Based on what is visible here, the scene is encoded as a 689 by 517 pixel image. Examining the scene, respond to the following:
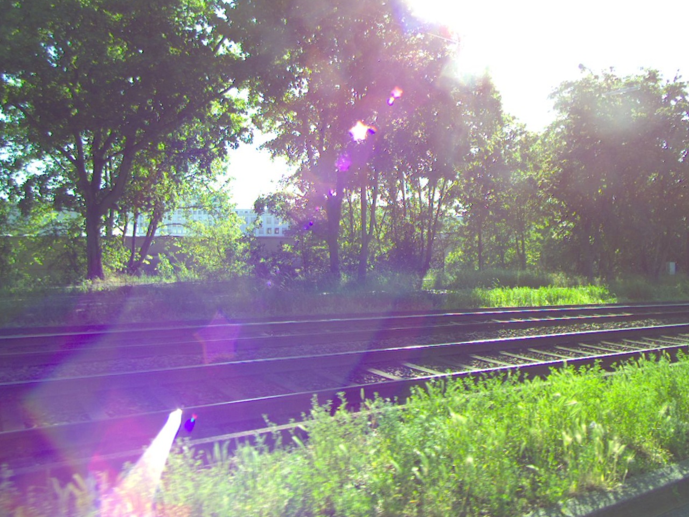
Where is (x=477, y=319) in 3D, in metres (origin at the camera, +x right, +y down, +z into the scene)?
(2.55, 1.14, 10.72)

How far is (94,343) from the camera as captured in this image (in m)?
7.40

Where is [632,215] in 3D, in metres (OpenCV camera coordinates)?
(15.72, -2.30, 31.06)

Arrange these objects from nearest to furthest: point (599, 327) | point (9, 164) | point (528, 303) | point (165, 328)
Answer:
point (165, 328), point (599, 327), point (528, 303), point (9, 164)

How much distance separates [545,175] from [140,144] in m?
21.4

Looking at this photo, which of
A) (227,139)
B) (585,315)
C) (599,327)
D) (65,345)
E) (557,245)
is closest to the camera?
(65,345)

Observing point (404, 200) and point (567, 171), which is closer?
point (567, 171)

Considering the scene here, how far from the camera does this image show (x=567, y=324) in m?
10.9

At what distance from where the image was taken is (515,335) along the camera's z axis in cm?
886

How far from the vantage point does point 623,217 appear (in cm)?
3084

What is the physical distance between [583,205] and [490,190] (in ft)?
21.4

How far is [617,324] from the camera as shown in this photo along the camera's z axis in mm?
10727

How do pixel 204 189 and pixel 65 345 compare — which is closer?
pixel 65 345

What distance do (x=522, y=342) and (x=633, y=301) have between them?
9975 mm

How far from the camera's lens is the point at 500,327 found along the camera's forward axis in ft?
32.2

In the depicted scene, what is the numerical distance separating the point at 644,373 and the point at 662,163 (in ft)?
97.9

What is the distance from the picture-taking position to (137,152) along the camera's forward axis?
22560mm

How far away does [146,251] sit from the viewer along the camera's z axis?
38.7 metres

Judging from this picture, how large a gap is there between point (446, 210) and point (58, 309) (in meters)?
37.2

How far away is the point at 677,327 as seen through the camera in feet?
38.6

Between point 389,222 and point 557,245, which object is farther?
point 557,245

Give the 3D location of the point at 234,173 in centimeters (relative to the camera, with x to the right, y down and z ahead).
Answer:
(-855, -627, 4028)

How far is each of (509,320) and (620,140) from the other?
21.2 m
